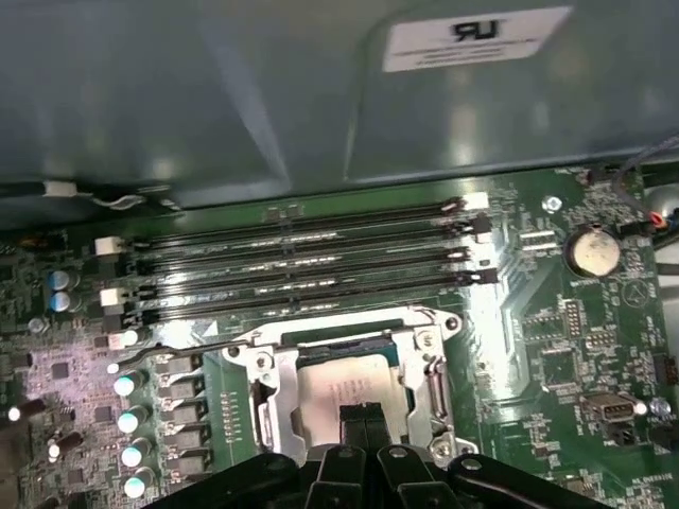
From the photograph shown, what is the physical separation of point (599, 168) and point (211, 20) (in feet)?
0.603

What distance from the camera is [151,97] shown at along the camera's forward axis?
87 mm

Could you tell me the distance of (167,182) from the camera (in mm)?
157

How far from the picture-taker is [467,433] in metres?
0.181

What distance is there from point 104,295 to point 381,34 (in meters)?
0.144

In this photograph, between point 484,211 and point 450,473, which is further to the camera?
point 484,211

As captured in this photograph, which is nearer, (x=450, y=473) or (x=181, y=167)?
(x=450, y=473)

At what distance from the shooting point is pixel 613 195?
187 millimetres

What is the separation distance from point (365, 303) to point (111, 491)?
0.439ft

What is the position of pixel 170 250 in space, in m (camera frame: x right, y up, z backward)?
(-0.071, 0.003, -0.180)

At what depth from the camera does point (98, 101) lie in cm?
8.7

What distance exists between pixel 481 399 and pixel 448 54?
149 mm

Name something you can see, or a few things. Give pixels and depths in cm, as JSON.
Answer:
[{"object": "thin metal rod", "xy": [191, 346], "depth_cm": 18.0}, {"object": "cpu cover", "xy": [424, 372], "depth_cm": 17.7}]

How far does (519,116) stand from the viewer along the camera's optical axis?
0.121 m

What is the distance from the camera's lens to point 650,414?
183mm

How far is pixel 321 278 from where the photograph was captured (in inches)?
7.13

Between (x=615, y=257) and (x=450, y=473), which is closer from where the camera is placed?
(x=450, y=473)

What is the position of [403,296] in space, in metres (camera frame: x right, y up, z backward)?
(0.029, -0.016, -0.181)
